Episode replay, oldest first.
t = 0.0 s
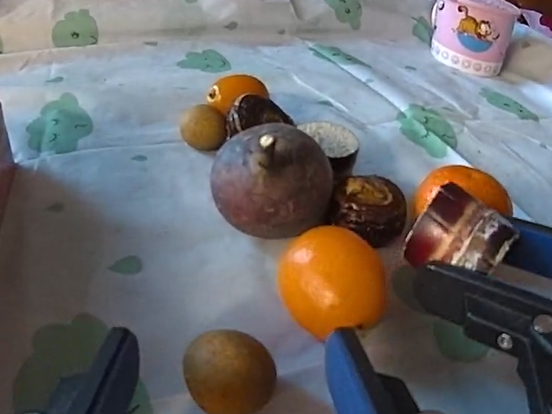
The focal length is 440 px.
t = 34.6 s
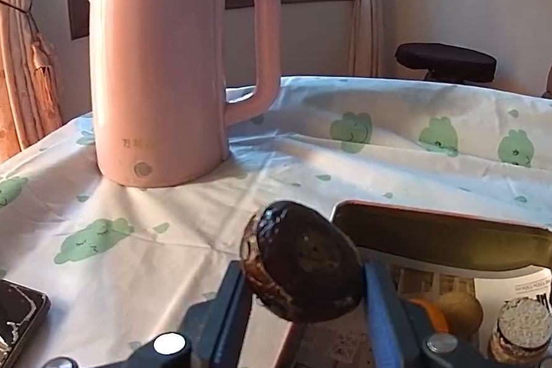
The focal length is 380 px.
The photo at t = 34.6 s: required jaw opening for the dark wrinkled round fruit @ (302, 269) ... 40 mm
